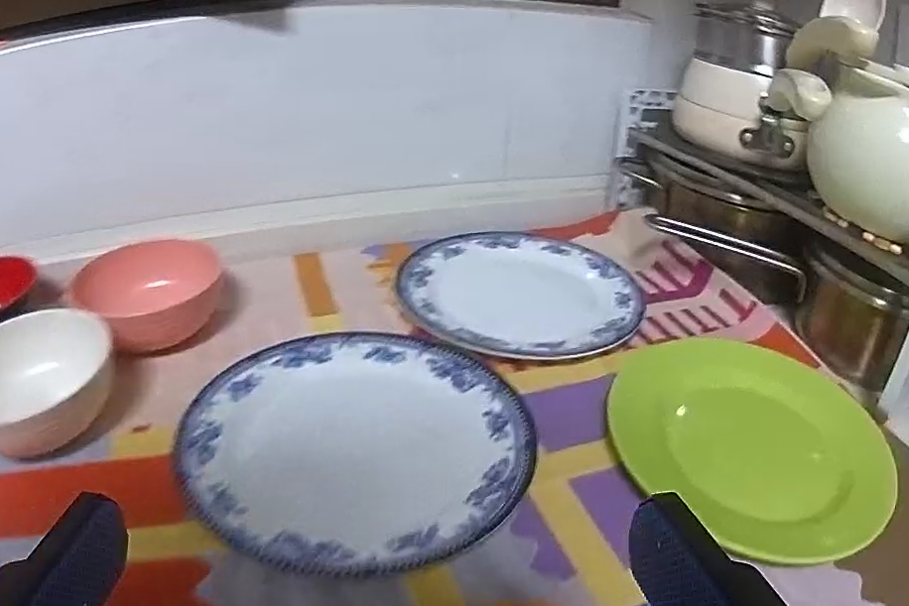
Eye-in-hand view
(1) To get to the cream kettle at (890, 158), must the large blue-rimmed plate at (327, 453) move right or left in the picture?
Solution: right
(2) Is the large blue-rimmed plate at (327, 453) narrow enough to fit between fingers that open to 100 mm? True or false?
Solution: false
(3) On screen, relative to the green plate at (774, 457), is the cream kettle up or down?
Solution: up
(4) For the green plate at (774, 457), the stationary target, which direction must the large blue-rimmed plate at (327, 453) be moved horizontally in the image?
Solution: right
